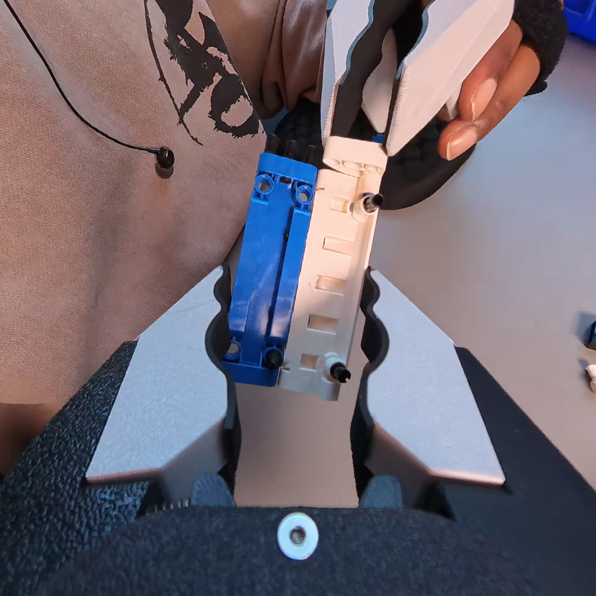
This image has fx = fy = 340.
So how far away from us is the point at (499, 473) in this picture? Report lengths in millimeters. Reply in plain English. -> Looking through the camera, the point at (499, 473) is about 61 millimeters away.
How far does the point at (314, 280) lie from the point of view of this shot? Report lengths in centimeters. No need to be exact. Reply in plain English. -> The point at (314, 280) appears at a camera distance of 13 centimeters.
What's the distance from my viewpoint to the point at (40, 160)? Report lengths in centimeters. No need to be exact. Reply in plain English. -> From the lens, the point at (40, 160) is about 19 centimeters away.
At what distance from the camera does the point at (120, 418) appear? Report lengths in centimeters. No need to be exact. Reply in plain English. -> The z-distance from the camera to the point at (120, 418) is 7 centimeters.
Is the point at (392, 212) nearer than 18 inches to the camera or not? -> yes
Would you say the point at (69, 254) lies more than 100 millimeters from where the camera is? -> yes
